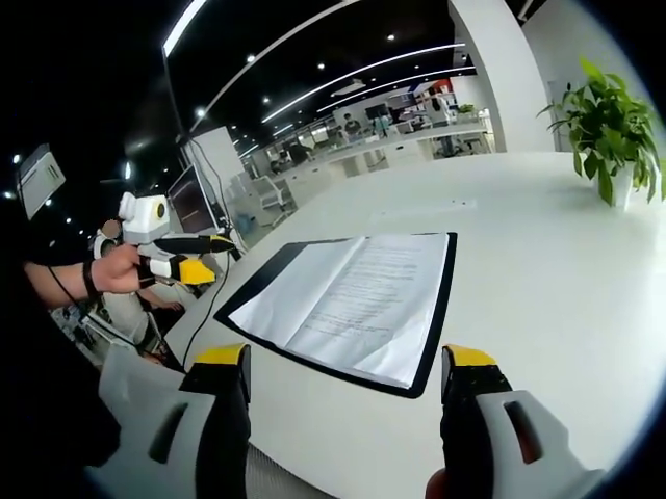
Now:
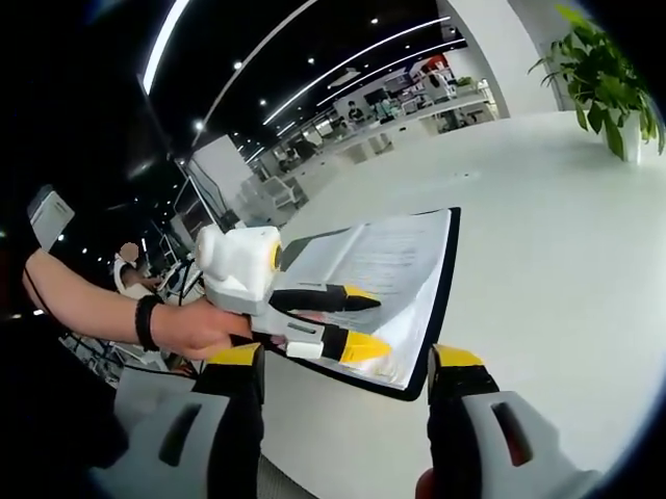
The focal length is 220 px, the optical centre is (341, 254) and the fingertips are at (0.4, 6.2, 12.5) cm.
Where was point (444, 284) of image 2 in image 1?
[442, 299]
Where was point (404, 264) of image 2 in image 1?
[406, 277]
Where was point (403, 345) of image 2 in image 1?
[405, 349]
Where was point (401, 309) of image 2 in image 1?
[404, 317]
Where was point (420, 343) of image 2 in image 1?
[422, 348]
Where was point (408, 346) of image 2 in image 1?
[410, 350]
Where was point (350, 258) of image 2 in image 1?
[351, 267]
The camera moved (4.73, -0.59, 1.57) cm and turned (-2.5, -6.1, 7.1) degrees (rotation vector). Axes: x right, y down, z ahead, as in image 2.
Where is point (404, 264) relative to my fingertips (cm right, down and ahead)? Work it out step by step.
Same point in image 1: (406, 277)
Lens distortion: small
Without the rotation = (406, 277) rotated by (2.5, 6.1, -7.1) degrees = (434, 258)
Shift in x = 434 - 404 = 30 px
Pixels from centre = 434 - 341 = 93 px
Depth = (focal length × move right - pixels from centre × move ahead) / shift = (220 × 4.73 - 93 × 1.57) / 30 = (1040.6 - 146.01) / 30 = 894.59 / 30 = 29.8 cm
Right of the camera ≈ 8.7 cm
Down from the camera ≈ 1.4 cm
From the fingertips = (right, down, depth) - fingertips = (8.7, 1.4, 29.8) - (0.4, 6.2, 12.5) = (8.3, -4.8, 17.3) cm
Would the fingertips close on that exact spot? no
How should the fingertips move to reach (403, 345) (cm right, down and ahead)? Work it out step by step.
Same point in image 1: (405, 349)
Lens distortion: too large to triangulate
Depth by eye ≈ 19.9 cm
Right of the camera ≈ 6.1 cm
Down from the camera ≈ 9.1 cm
From the fingertips = (right, down, depth) - fingertips = (6.1, 9.1, 19.9) - (0.4, 6.2, 12.5) = (5.7, 2.9, 7.4) cm
Would the fingertips close on that exact spot? no
